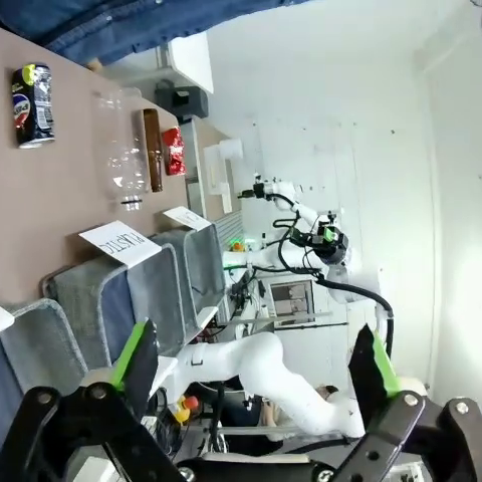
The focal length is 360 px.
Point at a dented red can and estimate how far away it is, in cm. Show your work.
Pixel: (174, 151)
Opposite edges: (171, 128), (176, 175)
Apparent span = √((176 − 171)² + (175 − 128)²) = 47 px
Physical span ≈ 12.7 cm
Distance = focal length × physical span / apparent span = 360 × 12.7 / 47 = 97.3 cm
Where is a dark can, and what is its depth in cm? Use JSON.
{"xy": [32, 90], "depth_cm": 37.5}
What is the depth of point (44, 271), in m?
0.451
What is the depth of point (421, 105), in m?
2.501
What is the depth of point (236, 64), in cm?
274.4
